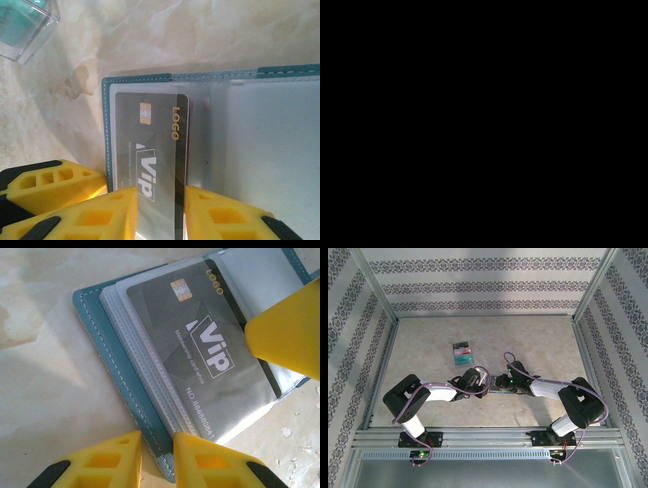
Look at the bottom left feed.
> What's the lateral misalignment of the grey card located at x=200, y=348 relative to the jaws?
right: 2.1 cm
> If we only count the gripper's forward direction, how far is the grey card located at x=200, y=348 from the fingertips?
around 2.5 cm
